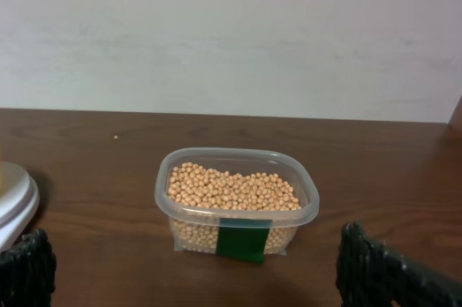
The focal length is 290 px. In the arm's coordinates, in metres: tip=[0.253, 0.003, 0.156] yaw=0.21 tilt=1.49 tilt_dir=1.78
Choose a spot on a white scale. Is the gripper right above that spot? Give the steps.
White scale: pixel (6, 207)
Going straight down, the gripper lands: below the image
Error right in the image ≈ -0.196 m
Error up in the image ≈ 0.171 m
Image right, in the arm's axes = (cos(yaw), sin(yaw)) = (cos(0.21), sin(0.21)) = (0.978, 0.208)
Image up, in the arm's axes = (-sin(yaw), cos(yaw)) = (-0.208, 0.978)
Move = error right × image right + error up × image up = -0.196 × (0.978, 0.208) + 0.171 × (-0.208, 0.978) = (-0.227, 0.126) m
Target = tip + move = (0.253, 0.003) + (-0.227, 0.126) = (0.026, 0.129) m
Length of the move = √((-0.227)² + 0.126²) = 0.260 m
Lined up (within 0.02 m)? 0.260 ≥ 0.02, so no
